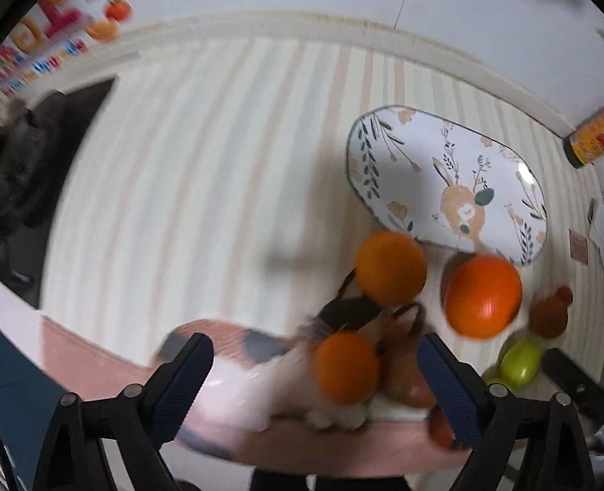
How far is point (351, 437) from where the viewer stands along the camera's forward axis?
8.14 inches

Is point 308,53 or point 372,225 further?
point 308,53

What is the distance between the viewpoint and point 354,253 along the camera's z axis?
24.5cm

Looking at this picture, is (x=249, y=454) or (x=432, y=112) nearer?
(x=249, y=454)

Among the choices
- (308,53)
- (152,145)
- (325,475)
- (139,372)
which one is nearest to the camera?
(325,475)

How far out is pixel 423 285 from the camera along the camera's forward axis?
194mm

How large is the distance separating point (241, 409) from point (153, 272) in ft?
0.535

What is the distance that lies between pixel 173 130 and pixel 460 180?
34.6 centimetres

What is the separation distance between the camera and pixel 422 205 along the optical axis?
248mm

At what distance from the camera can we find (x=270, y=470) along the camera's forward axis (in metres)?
0.200

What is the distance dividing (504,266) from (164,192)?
349 mm

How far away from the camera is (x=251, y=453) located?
20.3 centimetres

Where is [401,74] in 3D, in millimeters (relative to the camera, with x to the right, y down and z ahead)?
(137, -246, 299)

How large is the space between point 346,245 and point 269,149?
0.132 meters

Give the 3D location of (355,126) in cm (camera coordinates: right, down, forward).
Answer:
(5.2, -12.0, 24.3)

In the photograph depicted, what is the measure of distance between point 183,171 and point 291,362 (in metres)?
0.230

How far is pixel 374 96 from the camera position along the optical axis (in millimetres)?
287

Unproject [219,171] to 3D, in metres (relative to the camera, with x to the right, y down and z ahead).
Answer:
(-0.088, -0.079, 0.264)

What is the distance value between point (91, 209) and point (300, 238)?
274 mm

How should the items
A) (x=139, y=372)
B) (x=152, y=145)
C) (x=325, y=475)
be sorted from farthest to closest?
(x=152, y=145) → (x=139, y=372) → (x=325, y=475)

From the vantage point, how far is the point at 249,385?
0.219m

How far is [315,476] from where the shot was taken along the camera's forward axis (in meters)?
0.197

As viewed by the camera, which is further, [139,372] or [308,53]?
[308,53]
